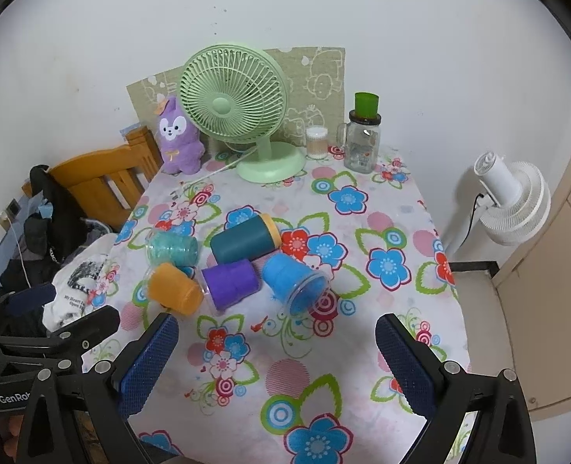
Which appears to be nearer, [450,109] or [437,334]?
[437,334]

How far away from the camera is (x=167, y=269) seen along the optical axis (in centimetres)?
33.5

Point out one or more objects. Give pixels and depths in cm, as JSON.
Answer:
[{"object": "light teal cup", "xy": [173, 247], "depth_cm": 37.6}, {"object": "purple cup", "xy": [231, 283], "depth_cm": 32.2}, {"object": "blue cup", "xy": [294, 283], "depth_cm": 30.0}, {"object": "dark teal cup", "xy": [245, 241], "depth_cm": 37.9}, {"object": "orange cup", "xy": [175, 289], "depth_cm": 32.1}]

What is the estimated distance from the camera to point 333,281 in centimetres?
37.1

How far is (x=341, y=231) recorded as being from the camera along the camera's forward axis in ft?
1.438

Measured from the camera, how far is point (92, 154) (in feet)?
2.031

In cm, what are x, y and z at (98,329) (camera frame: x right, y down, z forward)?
(-10.9, 5.5, 10.0)

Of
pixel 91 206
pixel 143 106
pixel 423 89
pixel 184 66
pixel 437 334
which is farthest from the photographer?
pixel 91 206

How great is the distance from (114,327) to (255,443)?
24.3 cm

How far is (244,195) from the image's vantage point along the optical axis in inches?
20.91

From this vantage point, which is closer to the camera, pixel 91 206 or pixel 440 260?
pixel 440 260

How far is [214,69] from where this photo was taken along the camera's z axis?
319 millimetres

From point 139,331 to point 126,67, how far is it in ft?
2.259

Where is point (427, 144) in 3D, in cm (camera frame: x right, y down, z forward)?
(43.4, -27.3, 60.9)

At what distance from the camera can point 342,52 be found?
45.2cm

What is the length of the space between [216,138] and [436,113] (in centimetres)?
59.9

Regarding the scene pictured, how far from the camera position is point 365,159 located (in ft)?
1.684

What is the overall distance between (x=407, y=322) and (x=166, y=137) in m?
0.681
